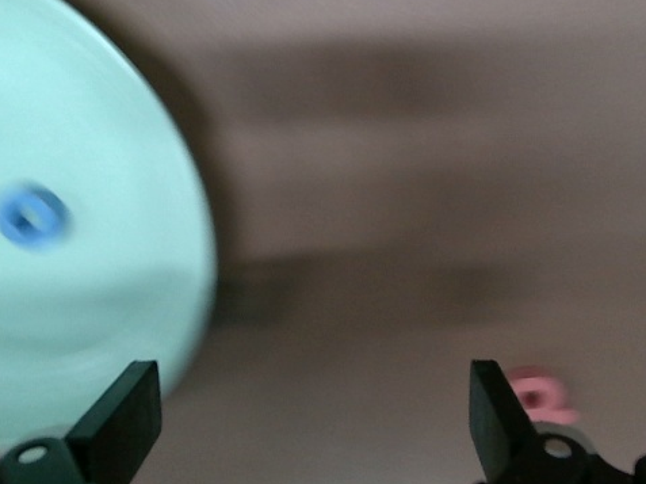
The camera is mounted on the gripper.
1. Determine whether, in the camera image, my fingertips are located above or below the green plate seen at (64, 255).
The fingertips appear below the green plate seen at (64, 255) in the camera image.
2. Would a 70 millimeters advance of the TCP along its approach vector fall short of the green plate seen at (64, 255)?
nope
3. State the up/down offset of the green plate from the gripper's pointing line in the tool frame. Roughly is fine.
Estimate: 25 millimeters up.
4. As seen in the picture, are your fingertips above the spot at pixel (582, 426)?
Yep.
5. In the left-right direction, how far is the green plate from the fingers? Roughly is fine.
103 millimeters left to line up with the green plate.
